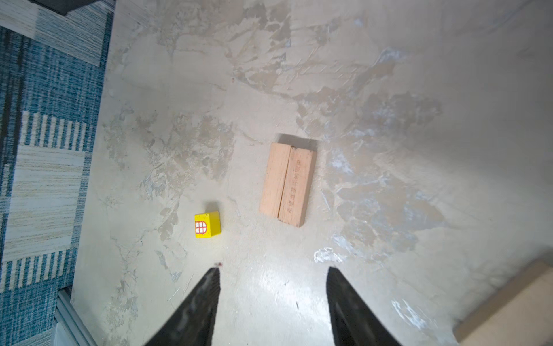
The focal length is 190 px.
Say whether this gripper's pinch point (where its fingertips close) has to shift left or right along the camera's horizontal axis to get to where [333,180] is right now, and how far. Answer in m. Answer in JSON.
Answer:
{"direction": "right", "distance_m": 0.062}

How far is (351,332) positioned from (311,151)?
0.15 metres

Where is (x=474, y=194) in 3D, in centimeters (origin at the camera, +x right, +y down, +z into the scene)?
(15.3, 1.7, 14.8)

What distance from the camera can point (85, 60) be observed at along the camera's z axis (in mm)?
484

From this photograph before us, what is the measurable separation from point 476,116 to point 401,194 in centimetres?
7.6

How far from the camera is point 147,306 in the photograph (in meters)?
0.34

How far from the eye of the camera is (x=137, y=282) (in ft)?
1.17

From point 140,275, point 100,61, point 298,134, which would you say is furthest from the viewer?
point 100,61

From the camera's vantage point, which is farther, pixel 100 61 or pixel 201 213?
pixel 100 61

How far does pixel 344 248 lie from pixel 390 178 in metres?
0.07

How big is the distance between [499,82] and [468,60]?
0.086 feet

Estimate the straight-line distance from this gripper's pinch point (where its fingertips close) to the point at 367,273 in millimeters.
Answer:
129

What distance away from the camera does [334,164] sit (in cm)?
19.9

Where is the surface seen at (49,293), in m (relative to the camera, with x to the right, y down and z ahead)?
(-0.598, 0.308, 0.520)

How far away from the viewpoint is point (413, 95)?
0.17 metres

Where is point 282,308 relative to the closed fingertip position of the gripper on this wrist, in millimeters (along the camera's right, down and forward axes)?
(12, 94, 124)

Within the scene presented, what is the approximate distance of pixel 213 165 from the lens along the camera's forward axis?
278 millimetres

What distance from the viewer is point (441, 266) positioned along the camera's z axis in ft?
0.51

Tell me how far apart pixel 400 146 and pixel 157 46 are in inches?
16.65

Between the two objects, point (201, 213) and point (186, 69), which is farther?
point (186, 69)

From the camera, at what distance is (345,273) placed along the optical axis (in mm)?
189

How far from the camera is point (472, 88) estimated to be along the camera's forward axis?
152 millimetres

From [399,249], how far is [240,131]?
0.687 feet

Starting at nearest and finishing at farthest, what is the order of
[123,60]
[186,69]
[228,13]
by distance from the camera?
1. [228,13]
2. [186,69]
3. [123,60]

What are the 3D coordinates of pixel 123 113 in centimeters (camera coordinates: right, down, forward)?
(-31.1, -11.2, 40.6)

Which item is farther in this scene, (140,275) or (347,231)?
(140,275)

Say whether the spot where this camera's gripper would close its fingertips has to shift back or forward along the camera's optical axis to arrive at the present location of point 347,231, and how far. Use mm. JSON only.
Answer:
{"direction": "forward", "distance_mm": 96}
